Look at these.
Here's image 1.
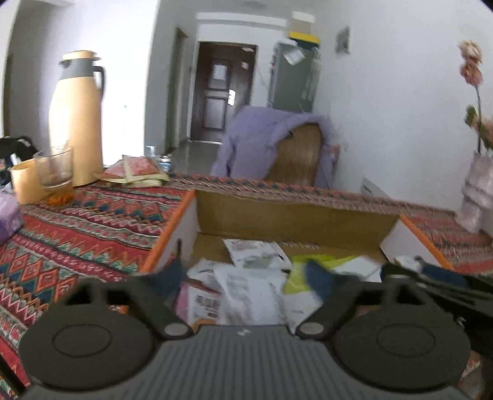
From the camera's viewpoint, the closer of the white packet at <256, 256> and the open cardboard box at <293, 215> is the white packet.
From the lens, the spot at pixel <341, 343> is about 49 mm away.
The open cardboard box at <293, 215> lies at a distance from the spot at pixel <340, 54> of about 2259 mm.
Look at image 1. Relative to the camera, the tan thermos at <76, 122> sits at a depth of 376 mm.
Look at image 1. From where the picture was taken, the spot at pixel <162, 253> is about 187 mm away.
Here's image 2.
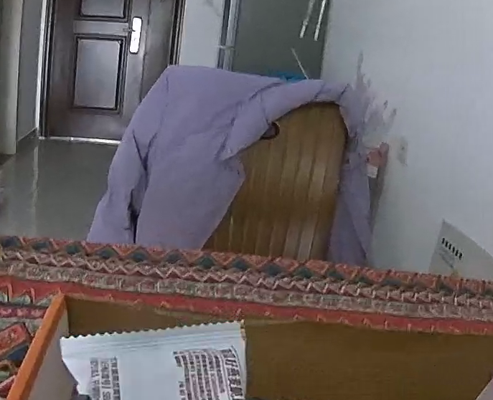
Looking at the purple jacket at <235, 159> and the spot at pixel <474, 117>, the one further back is the spot at pixel <474, 117>.
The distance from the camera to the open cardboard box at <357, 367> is 343 mm.
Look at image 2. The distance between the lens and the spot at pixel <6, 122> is 3606 mm.
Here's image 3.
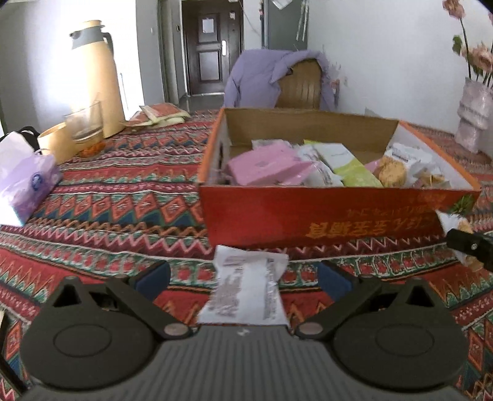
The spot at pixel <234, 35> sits 3536 mm from the camera.
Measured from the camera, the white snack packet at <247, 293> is 153 mm away.
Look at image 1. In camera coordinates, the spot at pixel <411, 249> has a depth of 269 mm.
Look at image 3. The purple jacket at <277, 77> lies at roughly 987 mm from the camera.
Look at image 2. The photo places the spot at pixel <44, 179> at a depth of 3298 mm.
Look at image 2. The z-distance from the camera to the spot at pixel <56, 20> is 4254 mm.
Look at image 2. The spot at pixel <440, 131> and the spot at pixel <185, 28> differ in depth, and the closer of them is the spot at pixel <440, 131>.
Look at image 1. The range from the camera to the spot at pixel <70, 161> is 327 mm.
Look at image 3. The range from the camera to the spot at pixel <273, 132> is 366 mm.
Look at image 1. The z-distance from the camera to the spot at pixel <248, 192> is 499 mm.
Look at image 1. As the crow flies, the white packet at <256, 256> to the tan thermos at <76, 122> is 451 mm.
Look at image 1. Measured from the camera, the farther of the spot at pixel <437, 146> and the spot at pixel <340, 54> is the spot at pixel <340, 54>.
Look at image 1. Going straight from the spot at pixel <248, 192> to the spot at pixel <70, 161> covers 369 mm.
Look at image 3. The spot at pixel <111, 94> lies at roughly 433 mm from the camera.
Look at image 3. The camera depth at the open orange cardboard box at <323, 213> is 178 mm.
